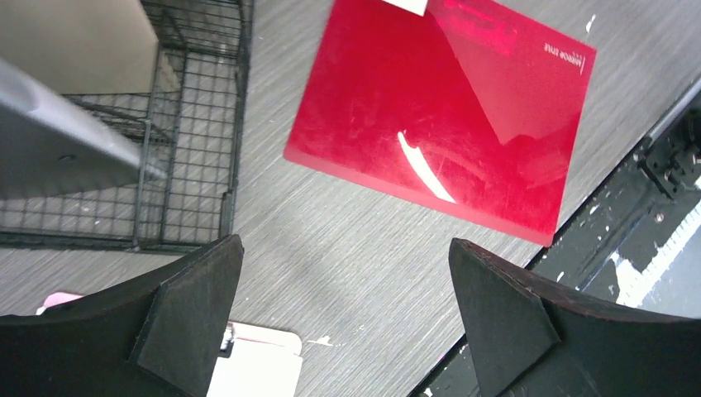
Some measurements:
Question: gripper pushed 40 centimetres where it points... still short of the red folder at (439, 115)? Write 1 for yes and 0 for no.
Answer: 0

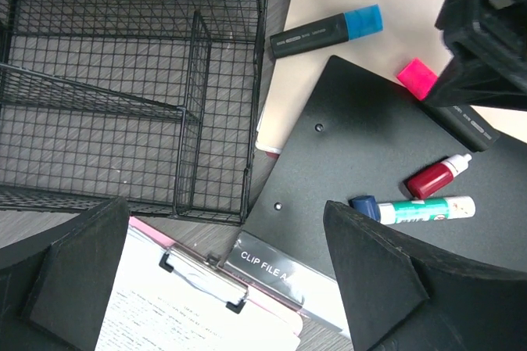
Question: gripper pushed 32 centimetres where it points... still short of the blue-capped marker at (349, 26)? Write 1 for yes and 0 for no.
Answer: 0

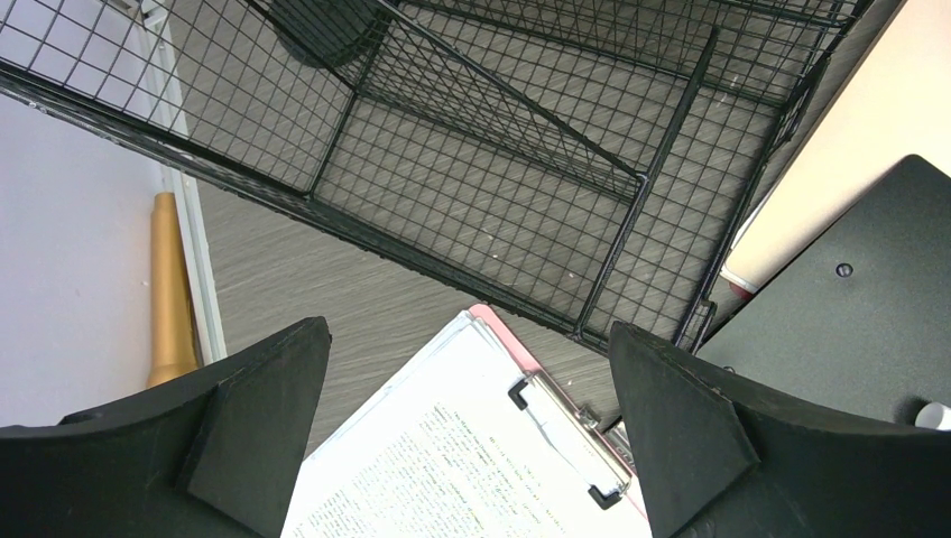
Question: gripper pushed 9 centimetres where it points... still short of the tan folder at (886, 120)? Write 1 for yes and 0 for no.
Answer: 1

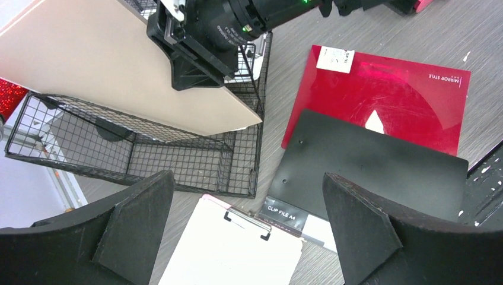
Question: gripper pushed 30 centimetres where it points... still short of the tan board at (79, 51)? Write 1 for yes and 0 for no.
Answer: 0

